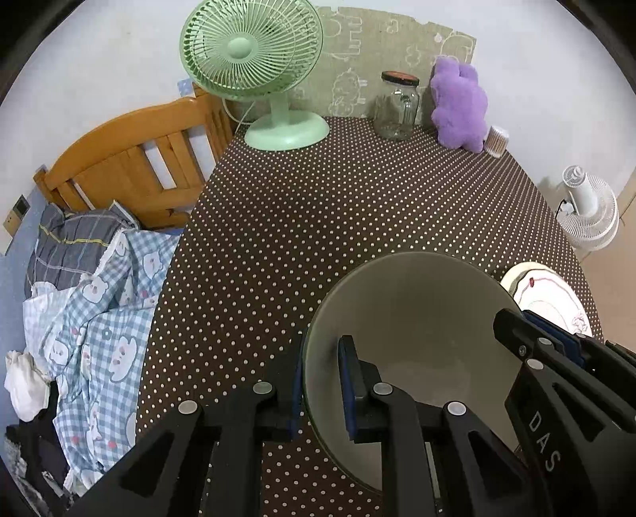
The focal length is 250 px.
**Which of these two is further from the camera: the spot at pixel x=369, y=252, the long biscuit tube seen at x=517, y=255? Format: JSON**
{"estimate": null}

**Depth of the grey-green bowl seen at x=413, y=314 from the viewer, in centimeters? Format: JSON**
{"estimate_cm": 13.6}

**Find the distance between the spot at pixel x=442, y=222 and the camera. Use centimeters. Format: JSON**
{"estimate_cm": 30.2}

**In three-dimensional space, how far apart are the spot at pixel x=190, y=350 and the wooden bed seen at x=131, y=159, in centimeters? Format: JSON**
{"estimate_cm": 65.1}

